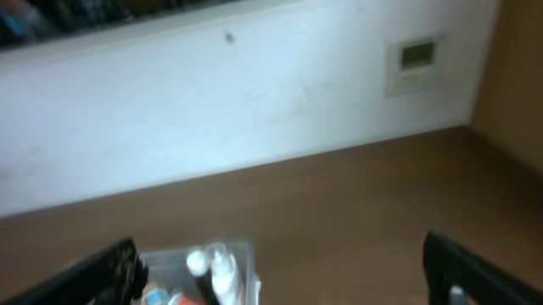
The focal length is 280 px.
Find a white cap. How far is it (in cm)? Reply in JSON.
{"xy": [197, 261], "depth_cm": 39.8}
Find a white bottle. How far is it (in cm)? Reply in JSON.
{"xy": [226, 282], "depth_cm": 37.7}
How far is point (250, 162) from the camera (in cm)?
76.7
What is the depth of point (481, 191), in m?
0.551
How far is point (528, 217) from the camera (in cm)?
48.5
